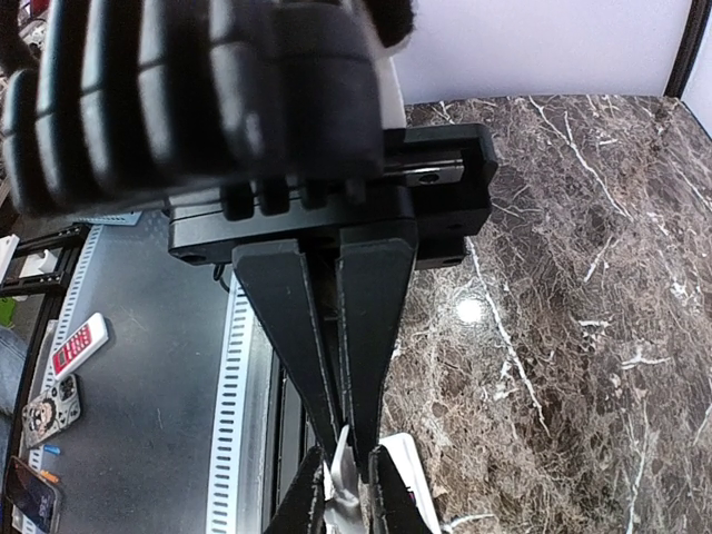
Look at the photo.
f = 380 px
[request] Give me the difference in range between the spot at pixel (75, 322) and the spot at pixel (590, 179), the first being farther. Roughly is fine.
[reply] About 7 cm.
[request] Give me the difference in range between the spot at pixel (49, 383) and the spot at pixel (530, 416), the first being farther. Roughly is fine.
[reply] About 15 cm.
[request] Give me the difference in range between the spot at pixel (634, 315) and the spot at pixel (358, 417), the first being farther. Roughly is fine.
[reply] About 26 cm.
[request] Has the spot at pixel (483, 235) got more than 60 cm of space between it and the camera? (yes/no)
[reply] No.
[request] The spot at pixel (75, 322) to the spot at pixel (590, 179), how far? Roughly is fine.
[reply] About 85 cm.
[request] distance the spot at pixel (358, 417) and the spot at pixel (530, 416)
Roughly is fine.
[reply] About 32 cm.
